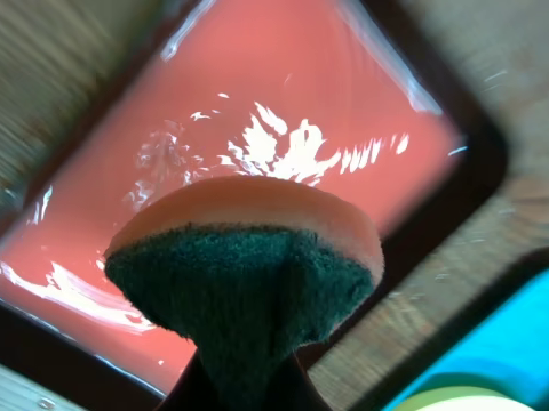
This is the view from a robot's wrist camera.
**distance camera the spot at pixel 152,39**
18.4 centimetres

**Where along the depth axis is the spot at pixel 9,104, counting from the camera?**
18.2 centimetres

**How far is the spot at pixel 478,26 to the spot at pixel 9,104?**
26.2 centimetres

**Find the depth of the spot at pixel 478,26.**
22.1 centimetres

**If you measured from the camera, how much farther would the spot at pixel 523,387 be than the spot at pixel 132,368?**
8.3 centimetres

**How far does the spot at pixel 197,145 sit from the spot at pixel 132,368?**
15.5 centimetres

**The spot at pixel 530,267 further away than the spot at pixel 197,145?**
yes

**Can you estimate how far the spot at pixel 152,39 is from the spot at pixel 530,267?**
29.8 centimetres

